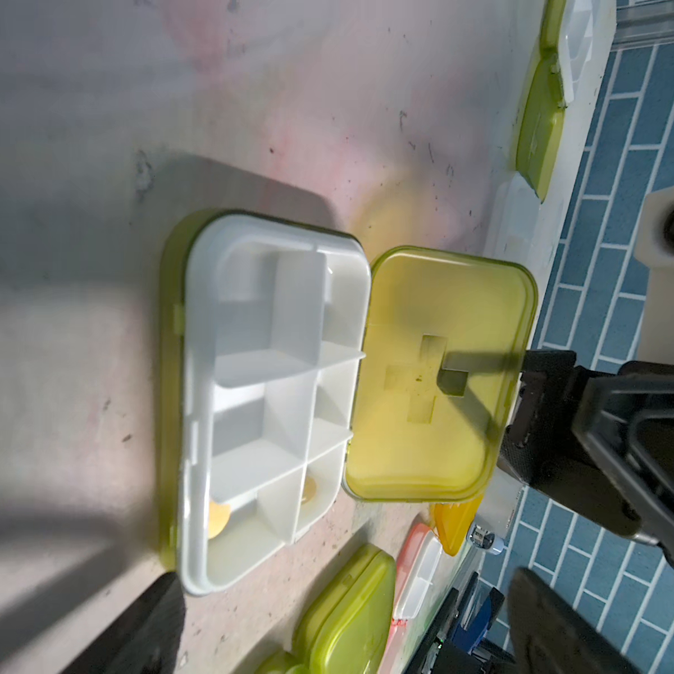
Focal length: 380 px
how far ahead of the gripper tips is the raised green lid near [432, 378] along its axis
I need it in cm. Roughly 6.6cm.
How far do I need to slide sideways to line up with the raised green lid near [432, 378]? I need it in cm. Right 3.4cm.
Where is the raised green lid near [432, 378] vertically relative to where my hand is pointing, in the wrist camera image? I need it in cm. Up 1.6cm.
